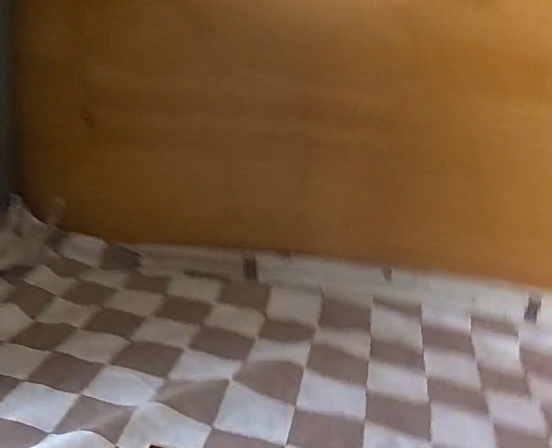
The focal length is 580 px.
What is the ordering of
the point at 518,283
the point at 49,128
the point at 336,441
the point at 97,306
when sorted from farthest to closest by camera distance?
the point at 49,128 > the point at 518,283 > the point at 97,306 > the point at 336,441

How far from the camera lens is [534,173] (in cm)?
43.9

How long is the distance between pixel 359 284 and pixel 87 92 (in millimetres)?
287

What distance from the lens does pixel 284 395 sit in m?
0.321

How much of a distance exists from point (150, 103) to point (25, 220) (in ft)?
0.531

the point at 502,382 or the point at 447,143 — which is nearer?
the point at 502,382

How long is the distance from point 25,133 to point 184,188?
16.5 cm

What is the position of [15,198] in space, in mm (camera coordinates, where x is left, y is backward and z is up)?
(241, -504, 32)

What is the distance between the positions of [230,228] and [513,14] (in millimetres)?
305

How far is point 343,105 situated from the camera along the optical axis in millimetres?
458

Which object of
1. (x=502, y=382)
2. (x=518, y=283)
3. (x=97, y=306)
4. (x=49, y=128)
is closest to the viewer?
(x=502, y=382)

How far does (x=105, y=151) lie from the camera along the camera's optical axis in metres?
0.501

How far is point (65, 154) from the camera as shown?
1.668 feet

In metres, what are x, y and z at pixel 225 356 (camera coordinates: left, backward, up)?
(0.032, -0.358, -0.084)

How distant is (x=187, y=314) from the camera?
41.5 cm

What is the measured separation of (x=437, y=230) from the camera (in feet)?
1.523

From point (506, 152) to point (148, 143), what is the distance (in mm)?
298

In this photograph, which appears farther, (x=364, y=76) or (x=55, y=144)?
(x=55, y=144)

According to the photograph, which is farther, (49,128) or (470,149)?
(49,128)

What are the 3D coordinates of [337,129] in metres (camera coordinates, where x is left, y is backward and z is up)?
(-0.051, -0.464, 0.077)

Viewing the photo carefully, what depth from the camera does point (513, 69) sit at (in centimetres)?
42.4

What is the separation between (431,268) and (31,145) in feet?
1.230

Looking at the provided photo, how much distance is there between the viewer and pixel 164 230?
0.507 meters
